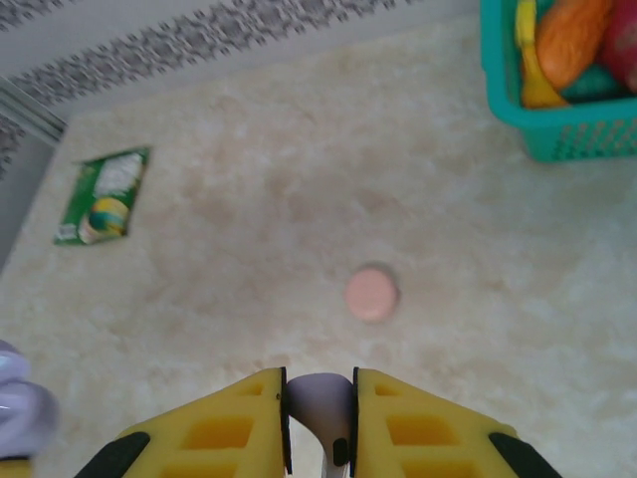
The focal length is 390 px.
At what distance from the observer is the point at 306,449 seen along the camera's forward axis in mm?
338

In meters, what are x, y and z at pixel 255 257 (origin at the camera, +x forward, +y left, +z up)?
(0.443, 0.072, -0.016)

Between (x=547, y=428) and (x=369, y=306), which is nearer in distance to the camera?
(x=547, y=428)

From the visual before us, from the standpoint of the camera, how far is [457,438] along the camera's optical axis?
0.205 ft

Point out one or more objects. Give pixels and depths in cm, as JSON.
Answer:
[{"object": "pale purple earbud", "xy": [320, 399], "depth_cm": 9.0}, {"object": "round pink case", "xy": [373, 293], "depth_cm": 35.2}, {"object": "green snack packet", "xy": [103, 195], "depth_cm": 55.4}]

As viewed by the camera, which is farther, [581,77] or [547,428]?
[581,77]

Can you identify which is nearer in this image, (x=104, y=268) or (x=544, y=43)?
(x=544, y=43)

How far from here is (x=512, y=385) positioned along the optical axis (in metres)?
0.300

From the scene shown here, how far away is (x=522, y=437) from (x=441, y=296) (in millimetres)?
122

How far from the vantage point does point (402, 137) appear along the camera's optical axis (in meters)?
0.432

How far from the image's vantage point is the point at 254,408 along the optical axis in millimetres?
71

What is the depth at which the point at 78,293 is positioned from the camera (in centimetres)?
53.2

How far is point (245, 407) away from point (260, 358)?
0.332m

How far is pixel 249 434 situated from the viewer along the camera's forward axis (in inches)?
2.71

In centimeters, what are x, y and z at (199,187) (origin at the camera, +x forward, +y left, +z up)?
(52.4, 16.0, 7.4)

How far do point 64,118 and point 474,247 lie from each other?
0.777 meters

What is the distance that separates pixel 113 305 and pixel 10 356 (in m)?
0.395

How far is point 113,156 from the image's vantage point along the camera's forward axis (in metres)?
0.591
